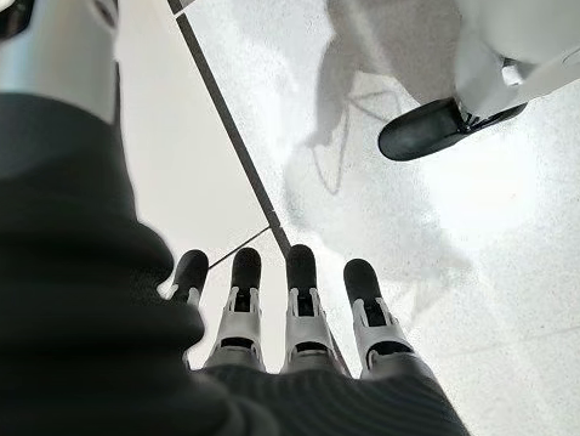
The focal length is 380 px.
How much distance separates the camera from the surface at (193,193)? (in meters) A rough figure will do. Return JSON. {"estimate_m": 0.43}
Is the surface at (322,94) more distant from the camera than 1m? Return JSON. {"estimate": false}
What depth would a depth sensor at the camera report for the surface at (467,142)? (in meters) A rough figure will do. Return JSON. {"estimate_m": 0.55}
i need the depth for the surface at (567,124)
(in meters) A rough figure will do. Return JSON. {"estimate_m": 0.52}
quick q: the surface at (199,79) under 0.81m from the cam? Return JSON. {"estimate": true}
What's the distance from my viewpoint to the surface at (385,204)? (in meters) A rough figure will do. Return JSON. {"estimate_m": 0.59}
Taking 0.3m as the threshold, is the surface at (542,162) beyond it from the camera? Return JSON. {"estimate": true}
